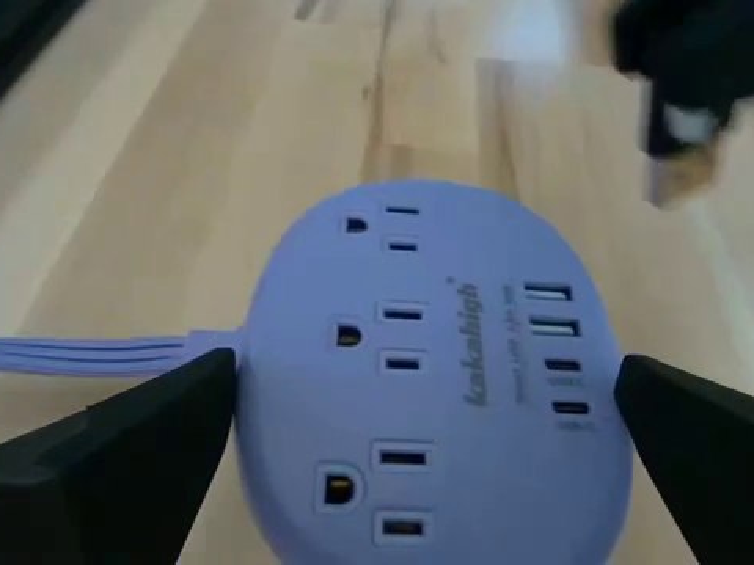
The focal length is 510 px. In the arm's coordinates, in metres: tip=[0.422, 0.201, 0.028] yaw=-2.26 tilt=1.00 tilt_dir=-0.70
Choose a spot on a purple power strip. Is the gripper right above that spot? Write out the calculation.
Purple power strip: pixel (420, 369)
Spot straight below the gripper: (432, 378)
Offset right in the image: about -0.003 m
Offset up in the image: about 0.002 m
Image right, in the arm's axes = (cos(yaw), sin(yaw)) = (cos(-2.26), sin(-2.26)) = (-0.636, -0.772)
Image up, in the arm's axes = (-sin(yaw), cos(yaw)) = (0.772, -0.636)
Move = offset right * image right + offset up * image up = -0.003 * (-0.636, -0.772) + 0.002 * (0.772, -0.636) = (0.003, 0.001) m
Goal = tip + move = (0.422, 0.201) + (0.003, 0.001) = (0.425, 0.202) m
Distance to move = sqrt(0.003^2 + 0.001^2) = 0.003 m
Lined up (within 0.02 m)? 0.003 < 0.02, so yes
